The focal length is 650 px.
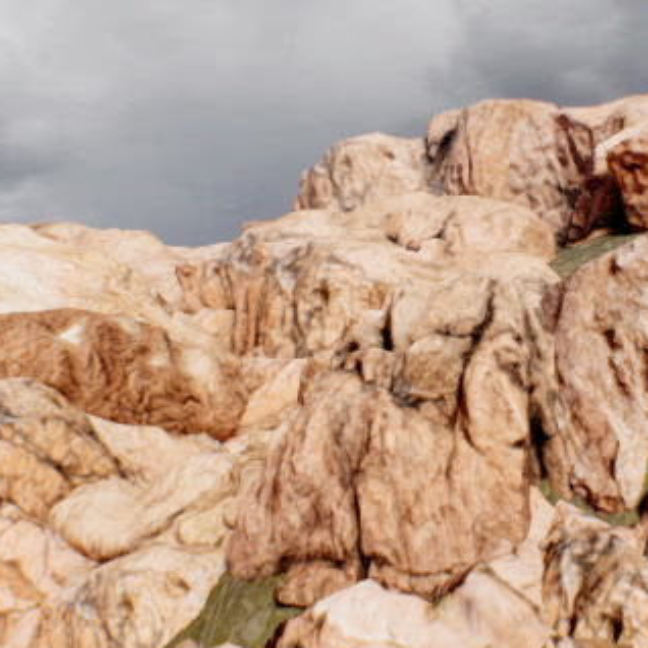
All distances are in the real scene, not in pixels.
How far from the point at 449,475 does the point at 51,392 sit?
30.4 m

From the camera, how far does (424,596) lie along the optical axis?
18.9 metres

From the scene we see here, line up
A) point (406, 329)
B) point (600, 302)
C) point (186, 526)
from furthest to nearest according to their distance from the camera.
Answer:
1. point (186, 526)
2. point (406, 329)
3. point (600, 302)

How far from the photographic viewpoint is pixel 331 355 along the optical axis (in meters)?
30.5

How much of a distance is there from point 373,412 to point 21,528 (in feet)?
73.3

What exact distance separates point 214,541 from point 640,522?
17826mm

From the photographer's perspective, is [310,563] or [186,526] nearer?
[310,563]

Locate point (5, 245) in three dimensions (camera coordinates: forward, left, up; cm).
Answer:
(5917, 2546, 682)

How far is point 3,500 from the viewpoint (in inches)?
1464

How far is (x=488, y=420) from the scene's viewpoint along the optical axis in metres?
19.7

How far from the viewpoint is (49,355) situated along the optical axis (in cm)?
4444

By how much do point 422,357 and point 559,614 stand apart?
8.93 metres

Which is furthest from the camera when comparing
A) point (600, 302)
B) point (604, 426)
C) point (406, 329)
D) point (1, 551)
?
point (1, 551)

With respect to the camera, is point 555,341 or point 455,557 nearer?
point 455,557

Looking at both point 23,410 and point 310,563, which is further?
point 23,410

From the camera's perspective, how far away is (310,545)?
889 inches

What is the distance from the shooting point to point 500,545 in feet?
60.8

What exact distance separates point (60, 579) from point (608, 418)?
90.5ft

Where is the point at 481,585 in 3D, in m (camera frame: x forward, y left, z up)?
(17.05, -4.18, -6.70)

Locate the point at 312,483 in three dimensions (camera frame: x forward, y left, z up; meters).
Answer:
(22.51, 0.15, -5.18)

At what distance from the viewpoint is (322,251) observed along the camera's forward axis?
233 ft

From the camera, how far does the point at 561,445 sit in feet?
65.1

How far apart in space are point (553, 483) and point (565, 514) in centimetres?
114
